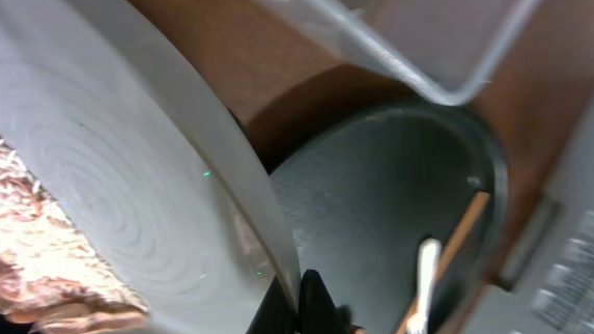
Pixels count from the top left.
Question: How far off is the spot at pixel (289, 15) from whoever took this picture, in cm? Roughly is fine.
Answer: 21 cm

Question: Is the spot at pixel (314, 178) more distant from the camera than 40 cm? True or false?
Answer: false

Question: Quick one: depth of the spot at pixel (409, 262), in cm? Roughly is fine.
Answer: 37 cm

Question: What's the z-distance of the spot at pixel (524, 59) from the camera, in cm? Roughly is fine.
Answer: 34 cm

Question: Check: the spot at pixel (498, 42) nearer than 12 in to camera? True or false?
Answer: true

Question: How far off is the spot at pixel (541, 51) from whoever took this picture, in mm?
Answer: 348 mm

